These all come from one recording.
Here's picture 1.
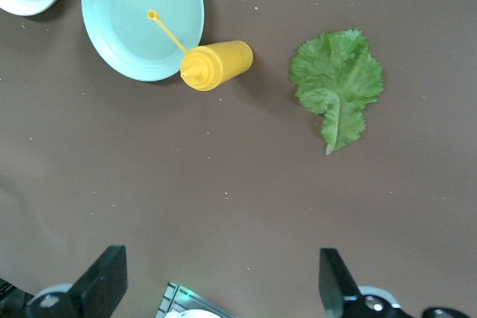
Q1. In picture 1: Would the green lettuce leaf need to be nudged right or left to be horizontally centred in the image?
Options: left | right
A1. left

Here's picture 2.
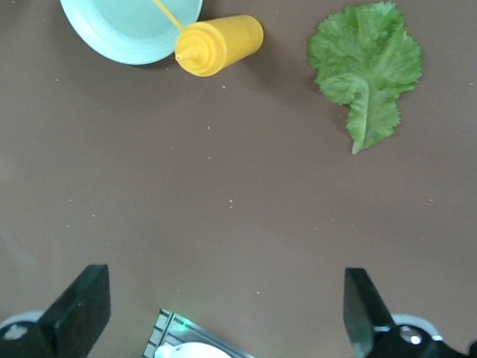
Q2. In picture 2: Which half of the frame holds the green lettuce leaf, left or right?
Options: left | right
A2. right

